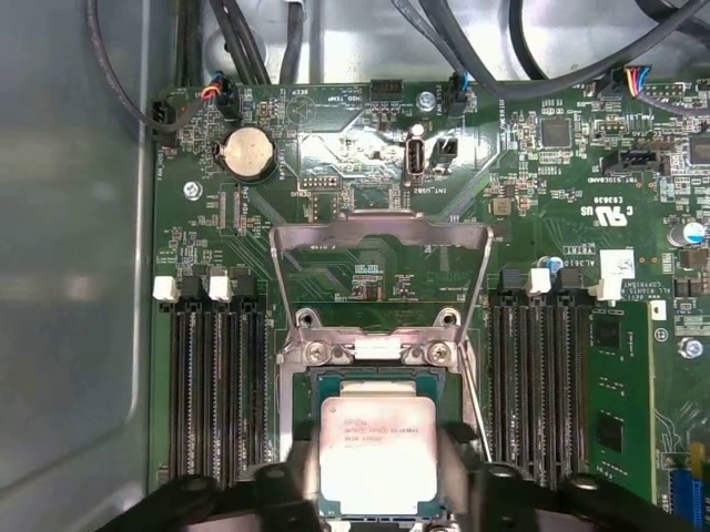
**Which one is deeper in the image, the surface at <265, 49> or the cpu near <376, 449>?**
the surface at <265, 49>

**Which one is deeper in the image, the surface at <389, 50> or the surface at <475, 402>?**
the surface at <389, 50>

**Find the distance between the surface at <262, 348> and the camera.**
17.2 cm

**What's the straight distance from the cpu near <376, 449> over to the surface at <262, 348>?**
5.8 cm

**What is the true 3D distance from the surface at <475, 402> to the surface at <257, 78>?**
16.3 cm

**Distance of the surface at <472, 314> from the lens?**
17.1 cm

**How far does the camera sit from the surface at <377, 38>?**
19.4 cm

